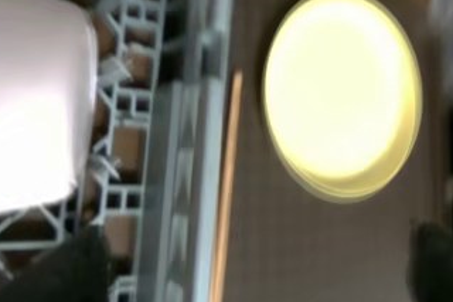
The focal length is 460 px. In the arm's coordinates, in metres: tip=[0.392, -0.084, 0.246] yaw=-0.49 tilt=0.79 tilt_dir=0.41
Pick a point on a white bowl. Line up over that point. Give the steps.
White bowl: pixel (10, 68)
Where the gripper would land: (55, 177)
Error right in the picture ≈ -0.038 m
Error up in the picture ≈ 0.054 m
Picture right, in the arm's axes = (cos(yaw), sin(yaw)) = (cos(-0.49), sin(-0.49)) = (0.882, -0.471)
Picture up, in the arm's axes = (-sin(yaw), cos(yaw)) = (0.471, 0.882)
Move = error right × picture right + error up × picture up = -0.038 × (0.882, -0.471) + 0.054 × (0.471, 0.882) = (-0.008, 0.066) m
Goal = tip + move = (0.392, -0.084) + (-0.008, 0.066) = (0.384, -0.018) m
Length of the move = √((-0.008)² + 0.066²) = 0.066 m
Already lined up (within 0.02 m)? 0.066 ≥ 0.02, so no
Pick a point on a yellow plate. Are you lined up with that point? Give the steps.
Yellow plate: pixel (340, 75)
Where the gripper would land: (55, 177)
Error right in the picture ≈ 0.248 m
Error up in the picture ≈ 0.089 m
Picture right, in the arm's axes = (cos(yaw), sin(yaw)) = (cos(-0.49), sin(-0.49)) = (0.882, -0.471)
Picture up, in the arm's axes = (-sin(yaw), cos(yaw)) = (0.471, 0.882)
Move = error right × picture right + error up × picture up = 0.248 × (0.882, -0.471) + 0.089 × (0.471, 0.882) = (0.261, -0.038) m
Goal = tip + move = (0.392, -0.084) + (0.261, -0.038) = (0.653, -0.122) m
Length of the move = √(0.261² + (-0.038)²) = 0.264 m
Lined up (within 0.02 m)? 0.264 ≥ 0.02, so no
